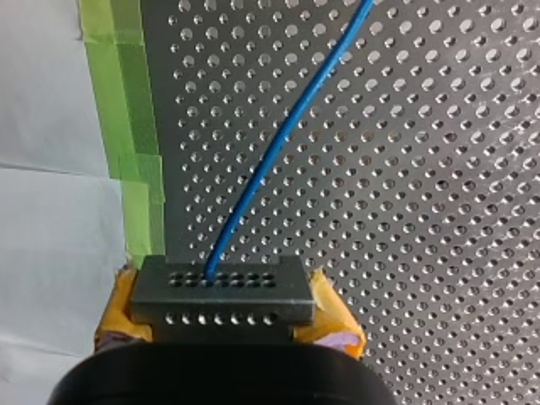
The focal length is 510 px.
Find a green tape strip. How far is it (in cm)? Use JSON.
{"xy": [112, 27], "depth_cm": 40.0}
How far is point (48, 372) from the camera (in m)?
0.624
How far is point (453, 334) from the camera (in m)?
0.477
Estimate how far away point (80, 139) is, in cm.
45.4
